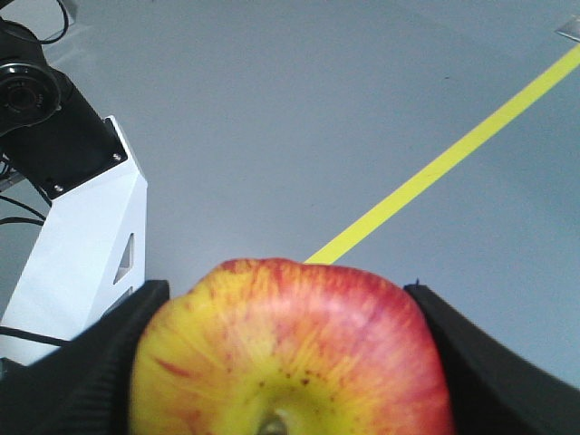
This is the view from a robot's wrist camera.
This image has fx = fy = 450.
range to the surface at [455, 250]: 1.2 m
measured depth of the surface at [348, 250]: 1.2 m
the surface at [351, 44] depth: 1.8 m
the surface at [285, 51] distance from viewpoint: 1.8 m
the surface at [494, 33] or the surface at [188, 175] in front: The surface at [188, 175]
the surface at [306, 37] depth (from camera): 1.8 m
